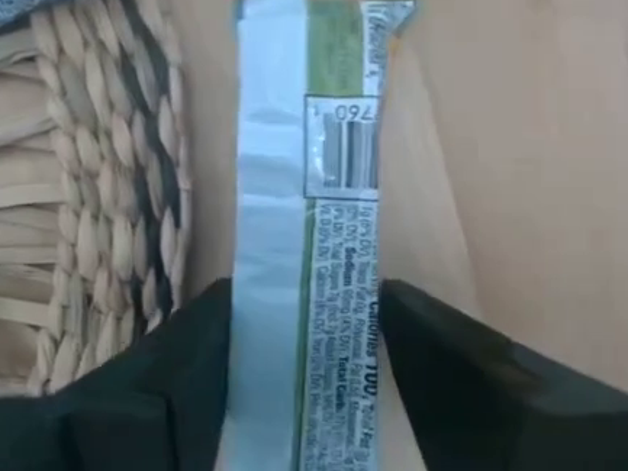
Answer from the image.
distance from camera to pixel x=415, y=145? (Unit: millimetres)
about 111 mm

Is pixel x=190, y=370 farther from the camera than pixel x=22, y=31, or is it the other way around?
pixel x=22, y=31

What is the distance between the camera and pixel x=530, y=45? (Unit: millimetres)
about 111 mm

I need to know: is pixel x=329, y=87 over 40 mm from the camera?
yes

